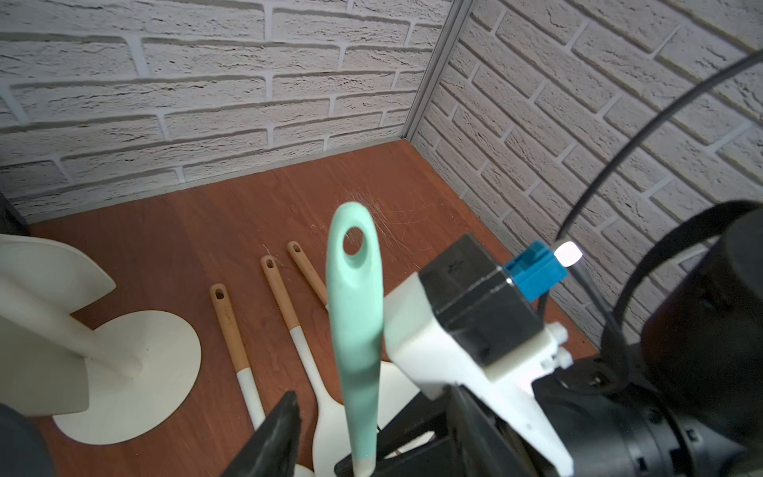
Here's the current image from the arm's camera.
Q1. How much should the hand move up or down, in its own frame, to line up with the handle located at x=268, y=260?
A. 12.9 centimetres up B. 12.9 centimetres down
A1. B. 12.9 centimetres down

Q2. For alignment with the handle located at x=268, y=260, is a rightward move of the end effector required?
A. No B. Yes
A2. A. No

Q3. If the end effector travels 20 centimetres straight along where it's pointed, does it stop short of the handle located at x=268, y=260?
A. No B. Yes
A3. B. Yes

